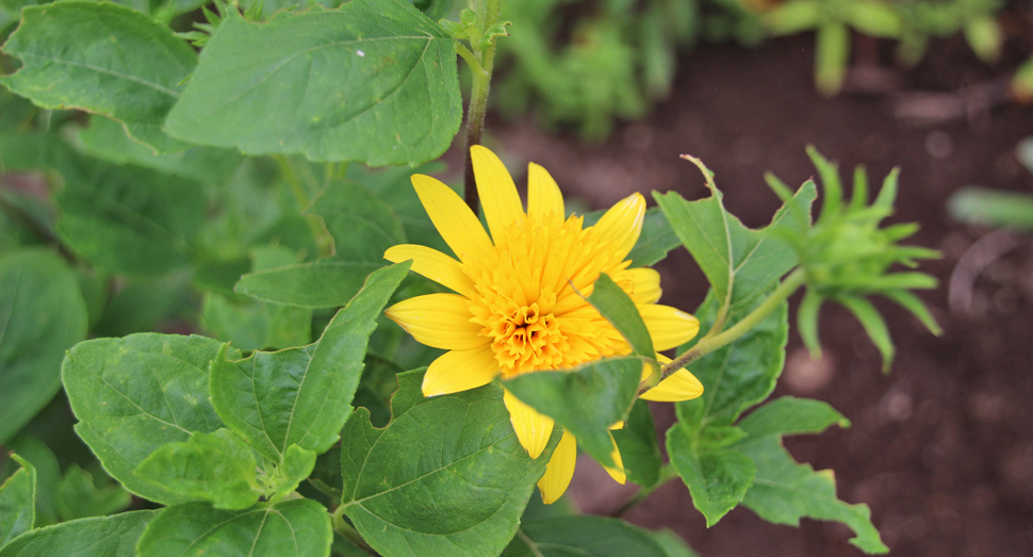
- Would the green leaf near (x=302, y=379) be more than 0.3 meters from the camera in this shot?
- No
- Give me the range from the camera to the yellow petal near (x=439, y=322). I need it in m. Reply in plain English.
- The photo places the yellow petal near (x=439, y=322) at a depth of 0.195 meters.
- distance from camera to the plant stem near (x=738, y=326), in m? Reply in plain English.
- The estimated depth of the plant stem near (x=738, y=326) from the camera is 0.200 meters.
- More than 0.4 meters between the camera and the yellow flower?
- No
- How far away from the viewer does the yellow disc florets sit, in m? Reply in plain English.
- The distance between the lens and the yellow disc florets is 0.202 meters.
